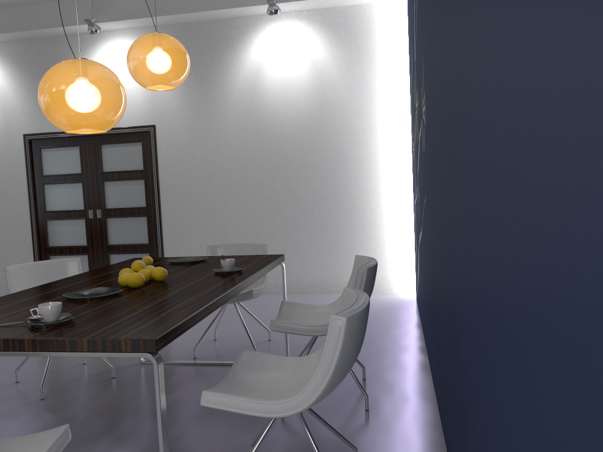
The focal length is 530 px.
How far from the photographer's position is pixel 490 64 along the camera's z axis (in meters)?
1.09

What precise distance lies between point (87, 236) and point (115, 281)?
4.12 m

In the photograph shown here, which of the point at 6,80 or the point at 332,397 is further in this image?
the point at 6,80

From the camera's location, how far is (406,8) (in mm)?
5753

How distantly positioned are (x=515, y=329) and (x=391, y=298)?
16.0 feet

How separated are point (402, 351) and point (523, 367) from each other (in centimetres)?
314

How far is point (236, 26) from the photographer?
6.08m

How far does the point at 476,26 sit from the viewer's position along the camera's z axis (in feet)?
4.09

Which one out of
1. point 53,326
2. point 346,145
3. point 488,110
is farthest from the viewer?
point 346,145

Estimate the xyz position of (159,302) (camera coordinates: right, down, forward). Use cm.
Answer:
(-60, 32, 225)

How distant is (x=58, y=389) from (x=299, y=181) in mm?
3438

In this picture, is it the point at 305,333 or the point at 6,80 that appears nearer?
the point at 305,333

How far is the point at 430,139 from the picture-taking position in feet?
9.38

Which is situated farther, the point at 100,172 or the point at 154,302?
the point at 100,172

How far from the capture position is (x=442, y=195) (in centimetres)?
223

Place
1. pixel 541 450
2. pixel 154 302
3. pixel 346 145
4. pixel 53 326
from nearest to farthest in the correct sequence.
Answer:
pixel 541 450, pixel 53 326, pixel 154 302, pixel 346 145

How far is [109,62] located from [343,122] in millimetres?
2906

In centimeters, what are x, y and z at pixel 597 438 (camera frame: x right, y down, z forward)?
(31, 22, 56)

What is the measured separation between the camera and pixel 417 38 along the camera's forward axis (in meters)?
3.77

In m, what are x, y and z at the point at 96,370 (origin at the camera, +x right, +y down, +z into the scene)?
(-1.47, 1.04, 3.81)

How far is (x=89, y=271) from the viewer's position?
3.27 meters

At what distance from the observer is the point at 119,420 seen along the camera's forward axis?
295 cm

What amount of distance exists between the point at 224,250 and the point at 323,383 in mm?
2655
